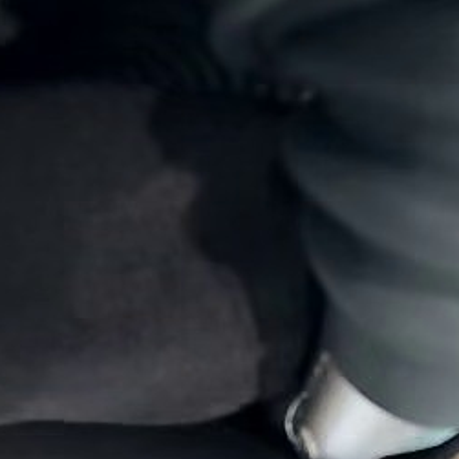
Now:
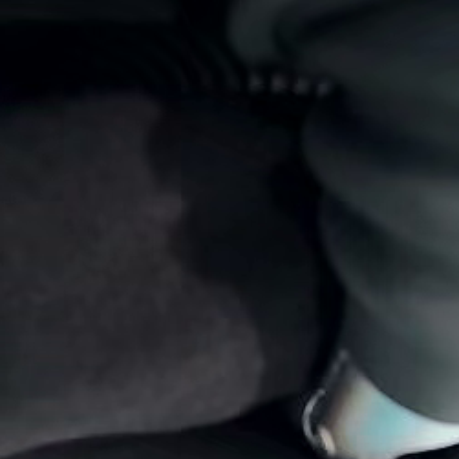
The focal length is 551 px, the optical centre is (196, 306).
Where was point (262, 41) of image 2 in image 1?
on the gripper
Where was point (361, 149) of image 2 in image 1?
on the gripper
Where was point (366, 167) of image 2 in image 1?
on the gripper
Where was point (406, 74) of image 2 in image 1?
on the gripper
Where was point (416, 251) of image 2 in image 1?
on the gripper
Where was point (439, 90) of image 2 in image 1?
on the gripper
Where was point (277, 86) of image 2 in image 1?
on the gripper
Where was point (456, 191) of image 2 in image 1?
on the gripper
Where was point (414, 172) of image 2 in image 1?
on the gripper
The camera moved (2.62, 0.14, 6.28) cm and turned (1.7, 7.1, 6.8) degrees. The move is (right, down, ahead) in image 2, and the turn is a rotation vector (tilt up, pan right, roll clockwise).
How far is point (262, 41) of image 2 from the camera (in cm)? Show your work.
Match in image 1: it moves with the camera, so can't triangulate
Depth ≈ 7.0 cm
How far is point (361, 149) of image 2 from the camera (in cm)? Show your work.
Match in image 1: it moves with the camera, so can't triangulate
Depth ≈ 6.9 cm
